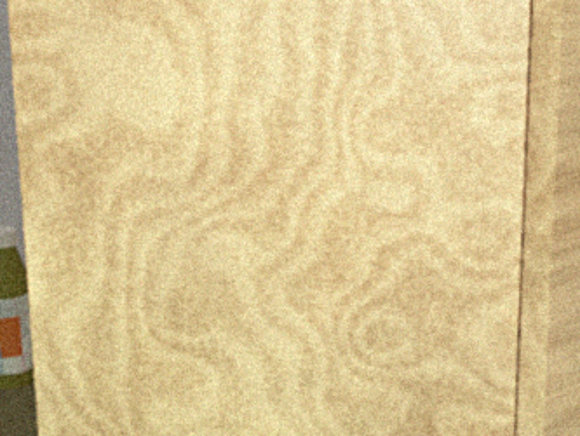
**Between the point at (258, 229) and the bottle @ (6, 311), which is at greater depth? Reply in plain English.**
In this photo, of the point at (258, 229) and the bottle @ (6, 311), the more distant one is the bottle @ (6, 311).

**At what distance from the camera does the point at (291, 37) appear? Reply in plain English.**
Looking through the camera, the point at (291, 37) is about 51.5 cm away.

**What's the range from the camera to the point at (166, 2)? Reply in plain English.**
In this image, the depth of the point at (166, 2) is roughly 52.1 cm.

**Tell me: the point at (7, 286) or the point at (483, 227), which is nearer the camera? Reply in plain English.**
Of the point at (7, 286) and the point at (483, 227), nearest the camera position is the point at (483, 227).

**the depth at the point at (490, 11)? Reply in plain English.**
The distance from the camera to the point at (490, 11) is 49.6 cm.

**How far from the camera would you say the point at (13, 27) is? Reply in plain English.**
Seen from the camera, the point at (13, 27) lies at a depth of 53.8 cm.

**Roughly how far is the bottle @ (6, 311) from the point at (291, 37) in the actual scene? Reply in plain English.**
The distance of the bottle @ (6, 311) from the point at (291, 37) is about 71.0 cm.

